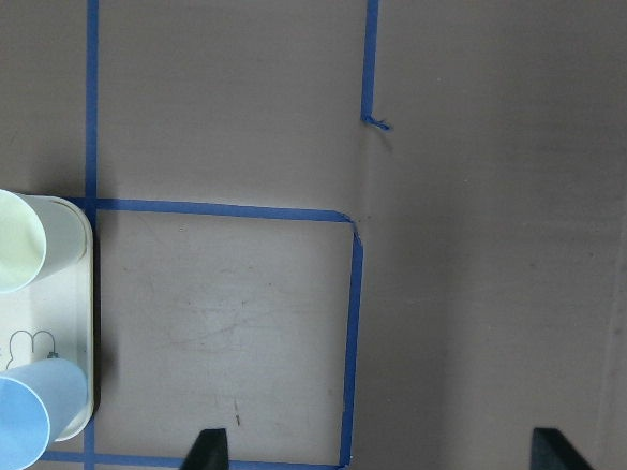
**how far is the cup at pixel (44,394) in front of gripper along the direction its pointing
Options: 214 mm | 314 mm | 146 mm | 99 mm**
214 mm

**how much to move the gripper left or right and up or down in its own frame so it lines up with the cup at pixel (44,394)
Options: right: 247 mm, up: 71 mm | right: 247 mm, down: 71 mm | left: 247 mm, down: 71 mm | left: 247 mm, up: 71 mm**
left: 247 mm, down: 71 mm

